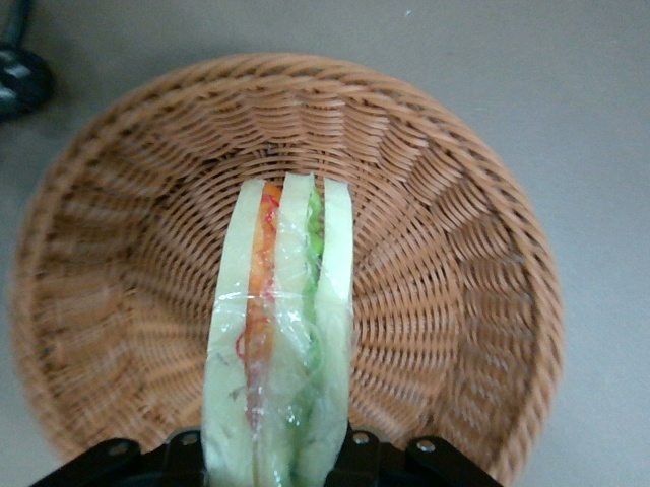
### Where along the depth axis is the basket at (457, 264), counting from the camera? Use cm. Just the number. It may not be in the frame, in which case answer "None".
23.5

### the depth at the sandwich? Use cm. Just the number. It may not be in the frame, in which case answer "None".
13.8

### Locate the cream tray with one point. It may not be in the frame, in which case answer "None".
None

